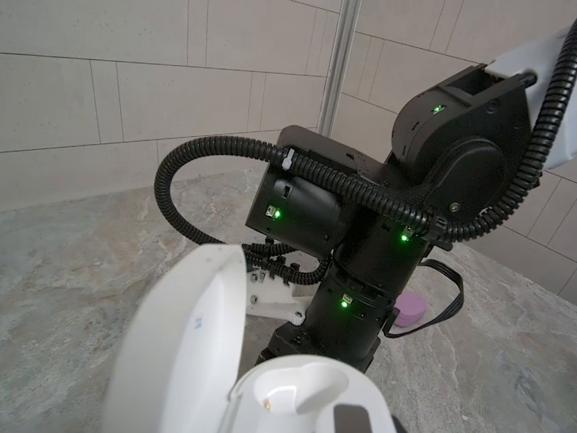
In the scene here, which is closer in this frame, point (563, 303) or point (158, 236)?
point (158, 236)

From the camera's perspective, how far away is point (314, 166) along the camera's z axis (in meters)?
0.195

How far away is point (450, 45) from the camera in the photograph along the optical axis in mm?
686

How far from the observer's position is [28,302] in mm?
366

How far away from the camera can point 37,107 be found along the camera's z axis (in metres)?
0.525

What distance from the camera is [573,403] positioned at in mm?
382

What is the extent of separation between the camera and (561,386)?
40.0 cm

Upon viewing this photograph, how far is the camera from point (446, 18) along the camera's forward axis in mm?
679

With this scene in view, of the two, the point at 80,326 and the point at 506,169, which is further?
the point at 80,326

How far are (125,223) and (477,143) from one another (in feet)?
1.628

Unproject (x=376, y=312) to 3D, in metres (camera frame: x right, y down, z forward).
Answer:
(0.062, 0.063, 0.229)

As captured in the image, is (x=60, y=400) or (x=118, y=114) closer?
(x=60, y=400)

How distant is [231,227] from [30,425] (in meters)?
0.357

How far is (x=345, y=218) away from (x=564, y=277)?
0.660 m

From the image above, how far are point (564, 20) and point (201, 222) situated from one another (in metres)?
0.684

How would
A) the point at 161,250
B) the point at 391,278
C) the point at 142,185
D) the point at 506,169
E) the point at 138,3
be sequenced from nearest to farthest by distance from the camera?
1. the point at 506,169
2. the point at 391,278
3. the point at 161,250
4. the point at 138,3
5. the point at 142,185

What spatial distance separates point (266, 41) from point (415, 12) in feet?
1.051

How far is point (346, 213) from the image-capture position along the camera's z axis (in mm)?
208

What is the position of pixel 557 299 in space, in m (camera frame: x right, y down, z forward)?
(0.476, 0.138, 0.561)

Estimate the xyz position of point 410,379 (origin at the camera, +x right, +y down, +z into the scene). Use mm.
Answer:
(137, 171, 361)

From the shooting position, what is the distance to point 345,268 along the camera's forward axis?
0.229m

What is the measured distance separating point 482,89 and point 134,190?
0.585m

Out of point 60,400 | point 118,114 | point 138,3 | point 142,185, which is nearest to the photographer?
point 60,400
